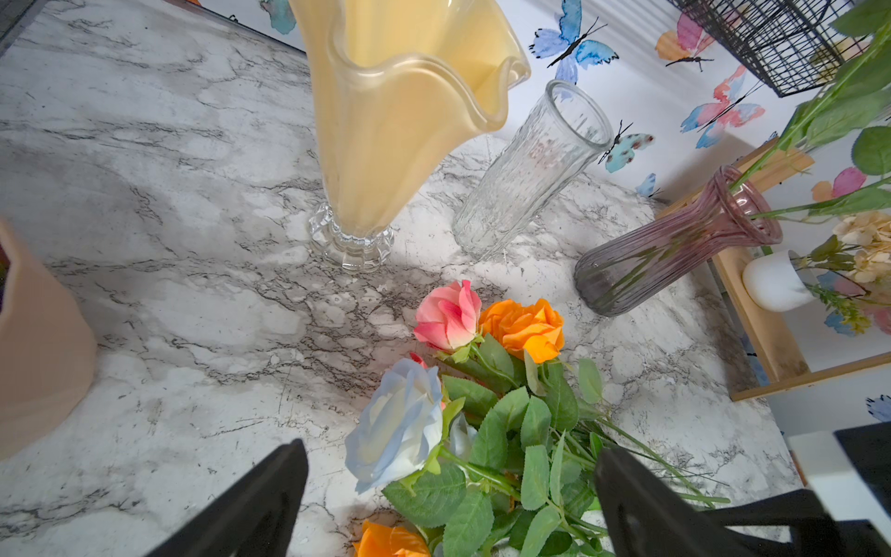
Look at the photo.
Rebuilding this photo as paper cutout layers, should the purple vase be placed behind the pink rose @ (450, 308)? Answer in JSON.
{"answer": "yes"}
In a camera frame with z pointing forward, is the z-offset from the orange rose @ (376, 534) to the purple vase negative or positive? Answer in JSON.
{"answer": "positive"}
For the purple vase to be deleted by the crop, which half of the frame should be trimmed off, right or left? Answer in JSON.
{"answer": "right"}
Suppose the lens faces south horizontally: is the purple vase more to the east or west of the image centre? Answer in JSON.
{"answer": "west"}
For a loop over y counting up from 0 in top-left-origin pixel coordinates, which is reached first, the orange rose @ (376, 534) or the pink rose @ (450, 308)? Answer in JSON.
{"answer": "the pink rose"}
